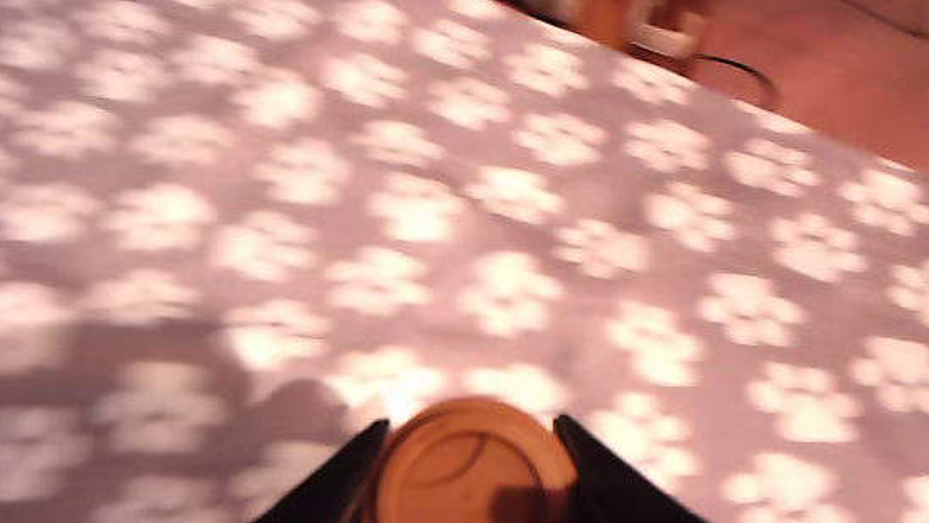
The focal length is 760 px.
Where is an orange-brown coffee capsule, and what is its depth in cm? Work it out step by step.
Pixel: (469, 518)
Edge pixels: (363, 517), (572, 517)
Size in the image = 572 − 363 = 209 px
Real size ≈ 2.8 cm
Depth = focal length × real size ÷ size in the image = 760 × 2.8 ÷ 209 = 10.2 cm
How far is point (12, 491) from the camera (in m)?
0.228
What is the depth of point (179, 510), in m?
0.226
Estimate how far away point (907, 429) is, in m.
0.248
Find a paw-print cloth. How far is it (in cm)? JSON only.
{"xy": [252, 191], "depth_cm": 30.1}
